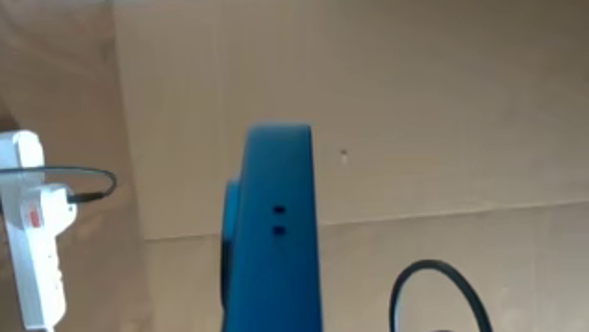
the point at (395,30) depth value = 95.5 centimeters
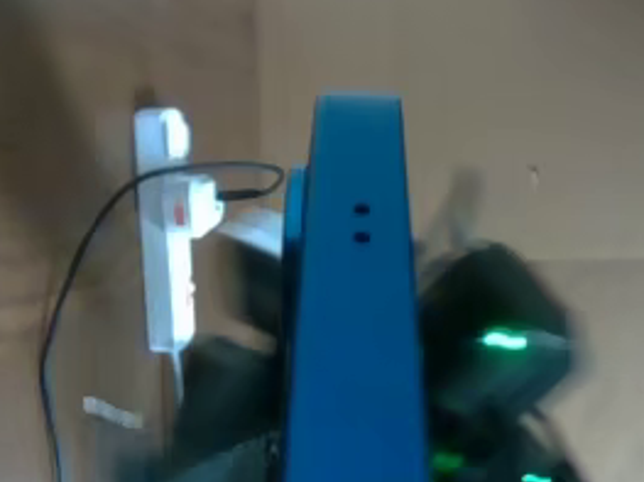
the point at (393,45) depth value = 102.2 centimeters
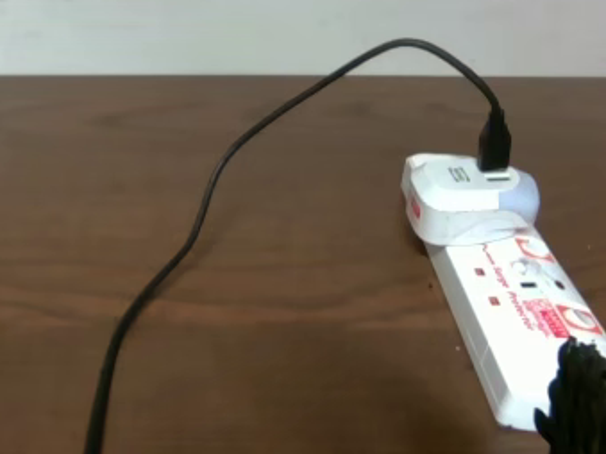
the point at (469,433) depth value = 27.2 centimeters
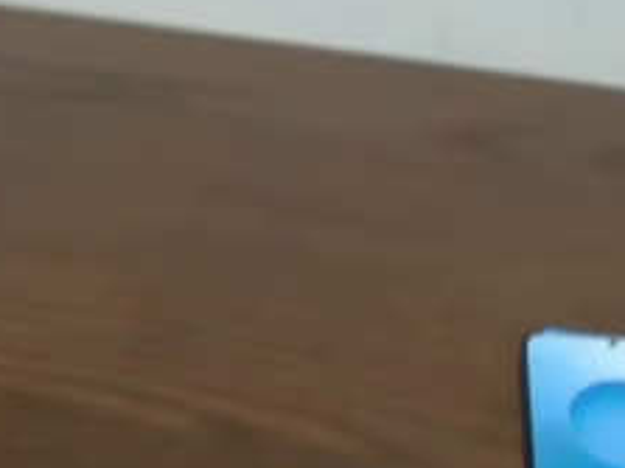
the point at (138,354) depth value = 36.6 centimeters
